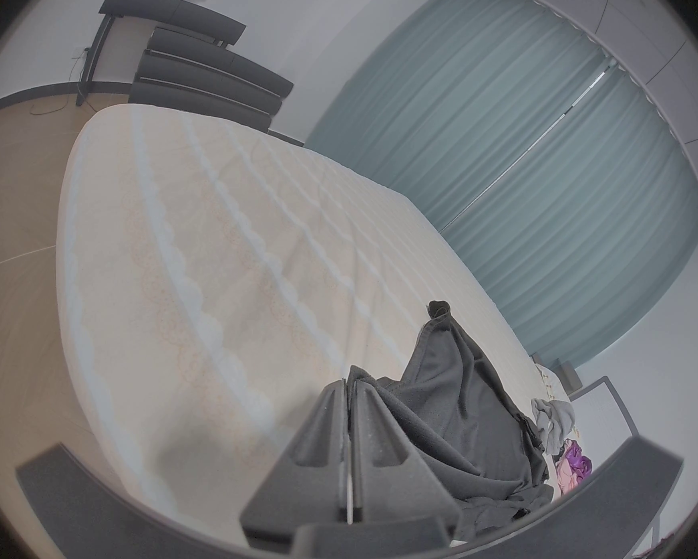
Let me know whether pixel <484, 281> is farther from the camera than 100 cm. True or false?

true

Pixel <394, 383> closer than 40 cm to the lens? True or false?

true

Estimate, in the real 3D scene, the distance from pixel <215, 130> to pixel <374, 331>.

A straight line from pixel <215, 130> to pixel <374, 331> would be 38.4 cm long.

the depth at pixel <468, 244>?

Relative to the camera, pixel <468, 244> sits at a depth of 143.1 cm.

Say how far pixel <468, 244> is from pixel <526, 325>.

Going straight from pixel <468, 244> to pixel <526, 325> covers 80.8 cm.

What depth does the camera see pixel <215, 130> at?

The camera is separated from pixel <215, 130> by 25.3 cm.

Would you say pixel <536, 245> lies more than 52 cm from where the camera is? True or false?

true

